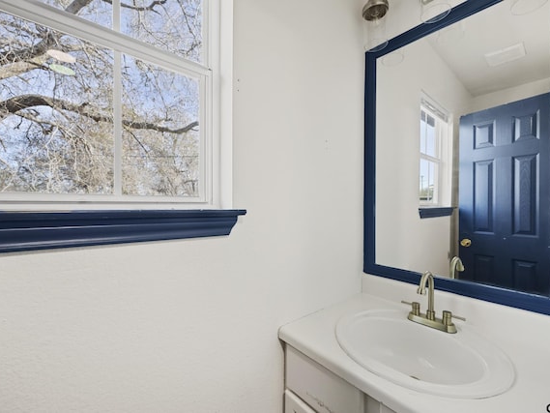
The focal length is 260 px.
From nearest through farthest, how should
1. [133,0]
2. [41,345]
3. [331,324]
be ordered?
[41,345], [133,0], [331,324]

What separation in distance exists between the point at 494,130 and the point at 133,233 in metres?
1.35

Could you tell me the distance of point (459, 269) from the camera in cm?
110

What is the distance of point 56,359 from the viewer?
65 cm

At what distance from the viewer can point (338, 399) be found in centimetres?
84

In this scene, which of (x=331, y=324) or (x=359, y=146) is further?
(x=359, y=146)

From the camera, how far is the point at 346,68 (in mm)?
1336

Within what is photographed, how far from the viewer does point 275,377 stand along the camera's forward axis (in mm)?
1045

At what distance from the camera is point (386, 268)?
1.34 metres

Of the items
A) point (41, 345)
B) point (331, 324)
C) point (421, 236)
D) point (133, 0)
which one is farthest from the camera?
point (421, 236)

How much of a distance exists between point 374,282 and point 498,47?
3.79 ft

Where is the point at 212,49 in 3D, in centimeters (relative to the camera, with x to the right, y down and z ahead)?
(-23, -57, 97)

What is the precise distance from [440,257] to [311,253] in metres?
0.59

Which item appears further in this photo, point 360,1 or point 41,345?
point 360,1

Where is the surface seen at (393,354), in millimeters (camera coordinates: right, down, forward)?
(502, 622, 1087)

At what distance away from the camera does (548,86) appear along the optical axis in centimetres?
87

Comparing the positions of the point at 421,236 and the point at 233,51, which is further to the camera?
the point at 421,236

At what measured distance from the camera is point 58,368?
658 millimetres

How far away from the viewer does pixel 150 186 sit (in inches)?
34.0

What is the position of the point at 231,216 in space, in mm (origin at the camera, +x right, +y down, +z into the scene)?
(-145, 33, 898)

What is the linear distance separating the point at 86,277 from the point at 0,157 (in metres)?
0.35

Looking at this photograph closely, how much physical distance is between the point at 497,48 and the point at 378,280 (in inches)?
44.5

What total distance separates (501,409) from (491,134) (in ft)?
3.09
